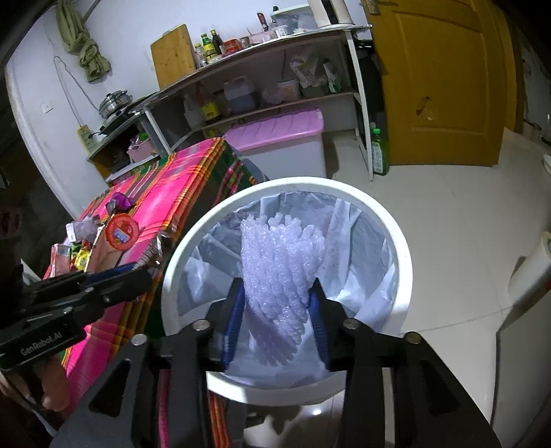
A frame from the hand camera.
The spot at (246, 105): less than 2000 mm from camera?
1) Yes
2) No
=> 1) Yes
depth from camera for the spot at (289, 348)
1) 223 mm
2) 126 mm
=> 2) 126 mm
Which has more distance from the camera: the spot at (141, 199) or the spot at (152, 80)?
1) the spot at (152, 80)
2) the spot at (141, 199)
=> 1) the spot at (152, 80)
